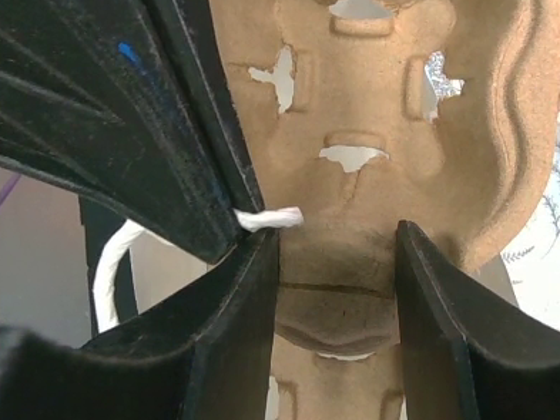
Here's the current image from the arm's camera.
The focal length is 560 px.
Between the surface at <184, 114> and the surface at <177, 326>, the one more in the foreground is the surface at <177, 326>.
The camera sees the surface at <120, 301> at a depth of four hundred eighty-nine millimetres.
The surface at <120, 301> and the surface at <96, 96> are four hundred eleven millimetres apart.
Of the pair the surface at <486, 120> and the surface at <96, 96>, the one farther out is the surface at <486, 120>.
In this photo, of the surface at <421, 94> and the surface at <201, 279>, the one closer to the camera is the surface at <201, 279>.
